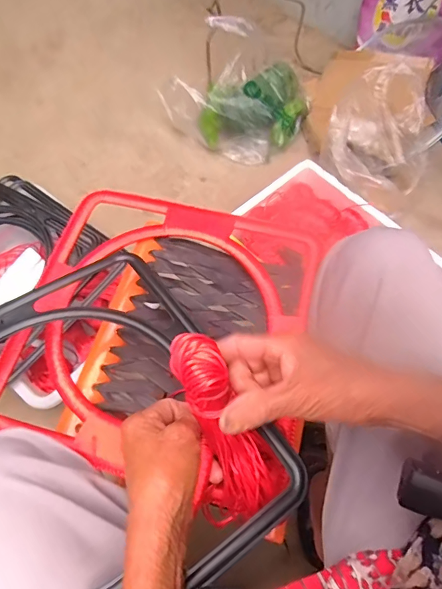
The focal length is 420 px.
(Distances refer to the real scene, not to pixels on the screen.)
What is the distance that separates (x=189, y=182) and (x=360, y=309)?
694 millimetres

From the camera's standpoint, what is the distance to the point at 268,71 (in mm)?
1003

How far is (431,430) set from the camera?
0.960ft

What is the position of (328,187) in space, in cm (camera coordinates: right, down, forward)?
(21.1, -21.1, 82.9)

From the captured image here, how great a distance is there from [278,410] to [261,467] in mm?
83

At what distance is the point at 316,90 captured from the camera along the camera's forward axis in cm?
109.9

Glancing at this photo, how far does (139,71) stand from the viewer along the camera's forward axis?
1.186 m

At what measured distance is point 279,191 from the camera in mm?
833

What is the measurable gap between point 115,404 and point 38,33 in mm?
1352

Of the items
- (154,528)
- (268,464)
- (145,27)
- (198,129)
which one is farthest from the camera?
(145,27)

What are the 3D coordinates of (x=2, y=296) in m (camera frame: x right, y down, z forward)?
(-0.440, 0.003, 0.850)

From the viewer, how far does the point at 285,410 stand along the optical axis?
11.55 inches

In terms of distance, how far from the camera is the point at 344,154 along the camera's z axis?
771 mm

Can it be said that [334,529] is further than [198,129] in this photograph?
No

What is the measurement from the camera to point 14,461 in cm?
34.4

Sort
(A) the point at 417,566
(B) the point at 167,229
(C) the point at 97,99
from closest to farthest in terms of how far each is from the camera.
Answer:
(A) the point at 417,566
(B) the point at 167,229
(C) the point at 97,99

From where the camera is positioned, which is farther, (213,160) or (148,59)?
(148,59)

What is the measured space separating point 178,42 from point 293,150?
1.743ft

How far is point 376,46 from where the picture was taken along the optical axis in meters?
1.040

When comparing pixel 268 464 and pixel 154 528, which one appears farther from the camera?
pixel 268 464

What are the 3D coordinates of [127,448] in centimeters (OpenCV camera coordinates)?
(-7.1, 11.7, 32.2)

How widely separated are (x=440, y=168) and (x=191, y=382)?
94.1 cm

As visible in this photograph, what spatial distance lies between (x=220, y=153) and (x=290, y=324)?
68.3cm
